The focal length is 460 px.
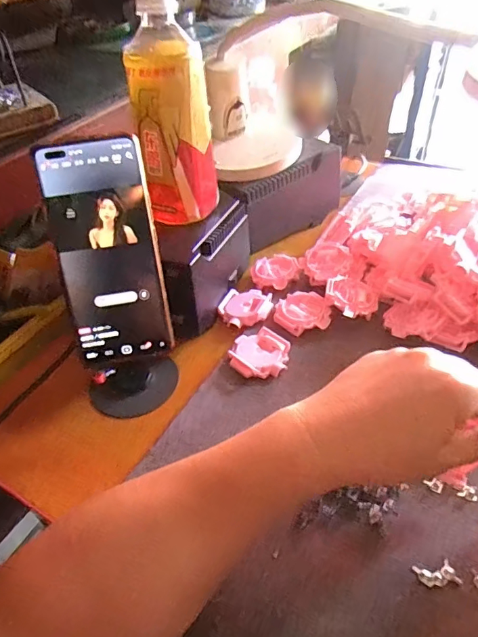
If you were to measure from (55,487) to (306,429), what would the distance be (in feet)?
0.714

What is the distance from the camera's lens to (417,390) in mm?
244

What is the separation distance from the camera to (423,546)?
287 millimetres

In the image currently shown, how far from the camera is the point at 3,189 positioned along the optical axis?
1.267 ft

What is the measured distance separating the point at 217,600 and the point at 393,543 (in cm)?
11.9

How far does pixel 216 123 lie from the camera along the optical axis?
55.8cm

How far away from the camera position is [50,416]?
14.97 inches

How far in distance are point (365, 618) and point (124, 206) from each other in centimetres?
31.7

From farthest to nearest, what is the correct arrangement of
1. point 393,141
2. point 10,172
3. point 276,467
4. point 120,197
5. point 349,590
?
point 393,141 > point 10,172 > point 120,197 > point 349,590 > point 276,467

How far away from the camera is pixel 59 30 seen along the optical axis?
2.175 feet

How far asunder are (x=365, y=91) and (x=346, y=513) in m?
0.969

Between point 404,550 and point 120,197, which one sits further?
point 120,197

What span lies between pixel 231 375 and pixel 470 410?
0.211 m

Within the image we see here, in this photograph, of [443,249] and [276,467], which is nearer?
[276,467]

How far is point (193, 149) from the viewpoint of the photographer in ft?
1.387

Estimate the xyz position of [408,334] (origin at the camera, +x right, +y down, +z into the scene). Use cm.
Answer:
(15.4, 1.6, 41.9)

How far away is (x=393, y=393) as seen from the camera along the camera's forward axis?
0.247 meters

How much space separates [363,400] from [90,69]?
2.253ft

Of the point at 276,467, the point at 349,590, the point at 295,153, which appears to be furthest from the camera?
the point at 295,153

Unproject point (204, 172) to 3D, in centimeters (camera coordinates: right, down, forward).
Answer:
(-3.3, -13.7, 44.3)

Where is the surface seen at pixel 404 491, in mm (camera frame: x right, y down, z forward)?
(117, 122, 316)

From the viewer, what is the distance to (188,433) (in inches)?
14.45

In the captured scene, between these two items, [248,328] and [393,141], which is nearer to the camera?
[248,328]
